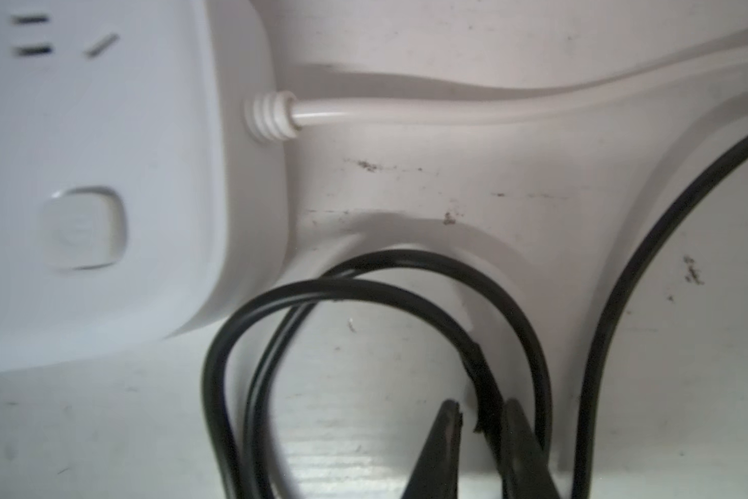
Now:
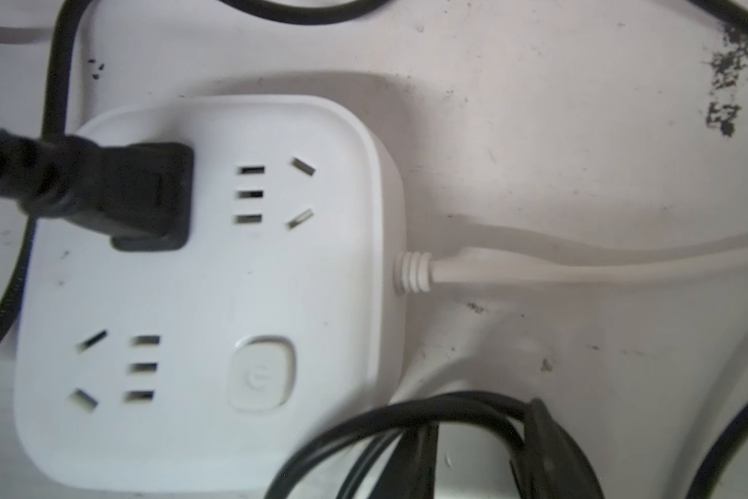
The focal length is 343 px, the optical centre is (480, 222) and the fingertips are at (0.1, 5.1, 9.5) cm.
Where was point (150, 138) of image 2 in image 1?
out of view
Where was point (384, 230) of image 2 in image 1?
[216, 57]
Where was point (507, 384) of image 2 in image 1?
[409, 242]
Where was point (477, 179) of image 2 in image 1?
[356, 20]
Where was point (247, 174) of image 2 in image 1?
out of view
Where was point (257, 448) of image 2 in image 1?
[92, 313]
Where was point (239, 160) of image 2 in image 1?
out of view
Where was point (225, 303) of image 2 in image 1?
[22, 154]
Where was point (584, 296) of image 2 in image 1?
[485, 141]
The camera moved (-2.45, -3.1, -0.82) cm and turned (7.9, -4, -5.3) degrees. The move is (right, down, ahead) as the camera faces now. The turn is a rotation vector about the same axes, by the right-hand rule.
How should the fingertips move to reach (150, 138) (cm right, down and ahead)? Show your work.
Same point in image 1: out of view, so can't triangulate
Estimated depth ~ 9.6 cm
Right of the camera ~ -9.3 cm
Down from the camera ~ -2.2 cm
From the fingertips = (right, down, depth) - fingertips = (-9.3, -2.2, 9.6) - (0.1, 5.1, 9.5) = (-9.4, -7.3, 0.1) cm
Between the fingers? no
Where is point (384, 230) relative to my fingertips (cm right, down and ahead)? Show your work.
Same point in image 1: (216, 57)
Lens distortion: small
With the camera's turn undone = (216, 57) rotated by (-7.9, 4, 5.3) degrees = (278, 98)
Shift in y = 98 - 230 = -132 px
Pixels from centre = 98 - 222 = -124 px
Depth = (focal length * move down - pixels from centre * move ahead) / shift = (343 * (-3.1) - (-124) * (-0.82)) / (-132) = (-1063.3 - 101.68) / (-132) = -1164.98 / (-132) = 8.8 cm
Right of the camera = (x - centre x) * depth / focal length = (384 - 480) * 8.8 / 343 = -2.5 cm
Down from the camera = (y - centre y) * depth / focal length = (230 - 222) * 8.8 / 343 = 0.2 cm
From the fingertips = (right, down, depth) - fingertips = (-2.5, 0.2, 8.8) - (0.1, 5.1, 9.5) = (-2.6, -4.9, -0.7) cm
Between the fingers? no
